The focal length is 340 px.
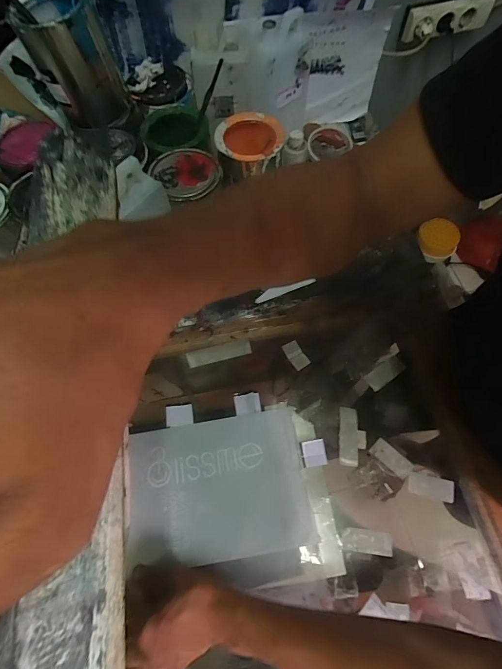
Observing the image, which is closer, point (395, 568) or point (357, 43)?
point (395, 568)

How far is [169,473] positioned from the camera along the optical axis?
475 mm

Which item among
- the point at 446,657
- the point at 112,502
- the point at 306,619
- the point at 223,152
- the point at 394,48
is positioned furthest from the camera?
the point at 394,48

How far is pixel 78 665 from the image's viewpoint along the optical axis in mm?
105

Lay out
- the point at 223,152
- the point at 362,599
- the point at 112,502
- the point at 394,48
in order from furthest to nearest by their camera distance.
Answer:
the point at 394,48 → the point at 223,152 → the point at 362,599 → the point at 112,502

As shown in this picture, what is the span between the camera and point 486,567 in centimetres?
42.5

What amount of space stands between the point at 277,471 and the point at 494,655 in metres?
0.26

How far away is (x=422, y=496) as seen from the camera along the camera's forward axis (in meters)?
0.46

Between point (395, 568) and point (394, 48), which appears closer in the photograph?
point (395, 568)

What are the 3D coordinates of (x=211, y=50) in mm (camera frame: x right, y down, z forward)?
(-61, -441, 516)

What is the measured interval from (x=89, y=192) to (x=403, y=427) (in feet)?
1.58

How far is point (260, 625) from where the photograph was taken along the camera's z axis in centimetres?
32.3

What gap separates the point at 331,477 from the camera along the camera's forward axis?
466 millimetres

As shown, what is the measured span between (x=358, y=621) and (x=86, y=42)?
2.414 ft

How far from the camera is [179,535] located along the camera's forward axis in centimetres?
44.5

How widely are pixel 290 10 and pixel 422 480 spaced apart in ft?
2.36

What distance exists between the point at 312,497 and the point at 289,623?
0.15 m

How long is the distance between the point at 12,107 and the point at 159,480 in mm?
705

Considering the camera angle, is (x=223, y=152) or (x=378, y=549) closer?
(x=378, y=549)

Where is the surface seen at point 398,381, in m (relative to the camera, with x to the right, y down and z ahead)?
(0.219, 0.070, 0.515)

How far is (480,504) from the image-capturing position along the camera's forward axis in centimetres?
45.0

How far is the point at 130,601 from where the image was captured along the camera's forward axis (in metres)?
0.39

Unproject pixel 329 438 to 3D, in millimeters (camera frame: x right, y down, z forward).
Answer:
(110, 145, 486)
